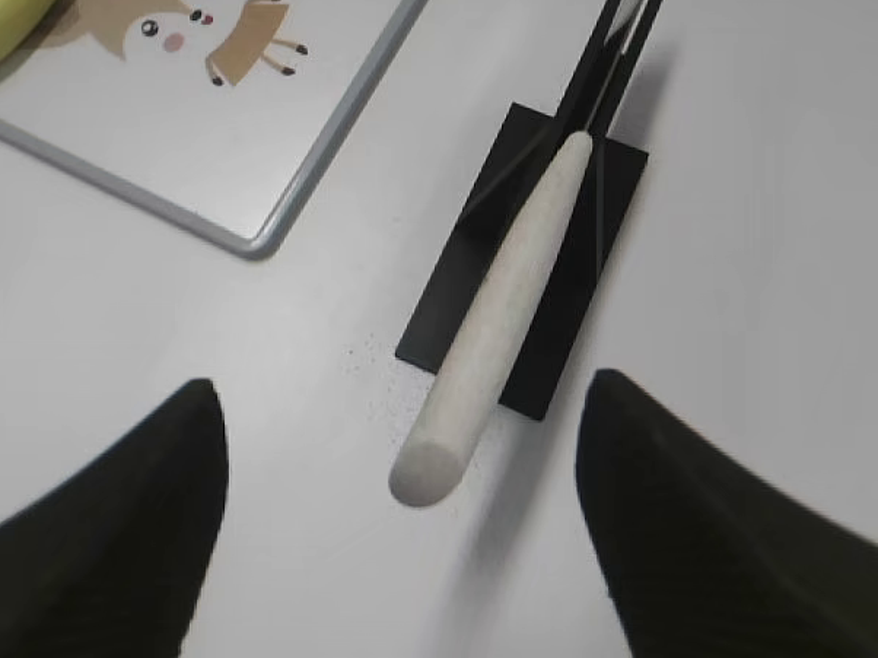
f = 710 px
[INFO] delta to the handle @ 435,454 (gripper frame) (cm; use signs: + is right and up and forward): (0.8, -4.9, 5.6)
